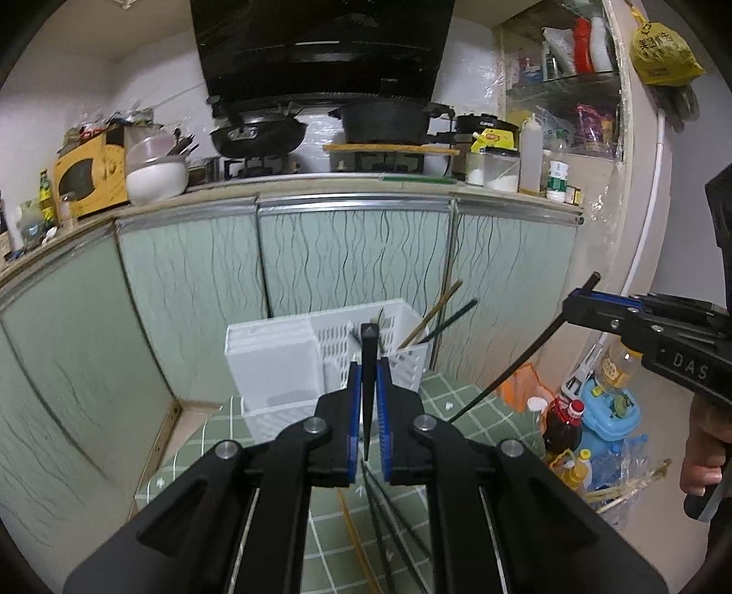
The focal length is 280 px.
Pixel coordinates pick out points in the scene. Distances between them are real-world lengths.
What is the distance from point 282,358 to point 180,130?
1254 millimetres

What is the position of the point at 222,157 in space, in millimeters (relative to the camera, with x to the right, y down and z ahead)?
(-551, -558, 874)

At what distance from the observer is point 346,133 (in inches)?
30.97

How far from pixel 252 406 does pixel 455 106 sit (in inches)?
50.60

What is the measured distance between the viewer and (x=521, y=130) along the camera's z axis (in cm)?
62.1

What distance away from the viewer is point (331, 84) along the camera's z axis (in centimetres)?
83.0

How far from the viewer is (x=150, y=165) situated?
473mm

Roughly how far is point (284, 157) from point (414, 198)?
49.2cm

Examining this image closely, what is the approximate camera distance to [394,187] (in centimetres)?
58.1

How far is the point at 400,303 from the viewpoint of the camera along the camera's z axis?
0.395m

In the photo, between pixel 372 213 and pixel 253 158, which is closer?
pixel 372 213

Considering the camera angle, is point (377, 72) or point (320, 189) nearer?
point (320, 189)

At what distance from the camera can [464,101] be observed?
0.940 m

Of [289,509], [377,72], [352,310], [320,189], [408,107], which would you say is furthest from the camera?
[377,72]

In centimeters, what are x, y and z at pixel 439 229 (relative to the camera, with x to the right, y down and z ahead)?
(17.4, -17.3, 63.2)

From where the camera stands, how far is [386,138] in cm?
71.9

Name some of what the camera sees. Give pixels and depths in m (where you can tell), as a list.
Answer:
- green checked table [488,428]: 0.399 m
- black chopstick [367,379]: 0.116 m
- white slotted utensil caddy [320,360]: 0.301 m
- blue container [603,411]

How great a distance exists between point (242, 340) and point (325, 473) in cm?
26.9
